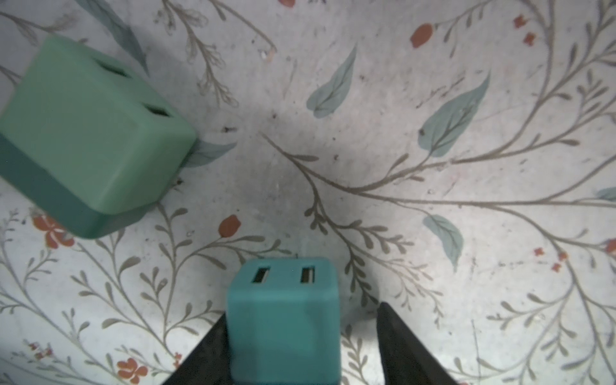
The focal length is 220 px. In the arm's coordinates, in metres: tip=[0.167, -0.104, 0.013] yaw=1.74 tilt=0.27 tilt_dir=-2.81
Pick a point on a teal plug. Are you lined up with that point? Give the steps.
Teal plug: pixel (282, 320)
Where the gripper would land: (306, 317)
Gap right in the image ≈ -0.007 m
Gap up in the image ≈ 0.015 m
Image right, in the arm's axes = (cos(yaw), sin(yaw)) = (cos(1.74), sin(1.74)) = (-0.168, 0.986)
Image up, in the arm's axes = (-sin(yaw), cos(yaw)) = (-0.986, -0.168)
Move = gap right × image right + gap up × image up = -0.007 × (-0.168, 0.986) + 0.015 × (-0.986, -0.168) = (-0.014, -0.009) m
New position = tip + move = (0.167, -0.104) + (-0.014, -0.009) = (0.153, -0.113) m
Distance to move = √((-0.014)² + (-0.009)²) = 0.017 m
Lined up (within 0.02 m)? 0.017 < 0.02, so yes
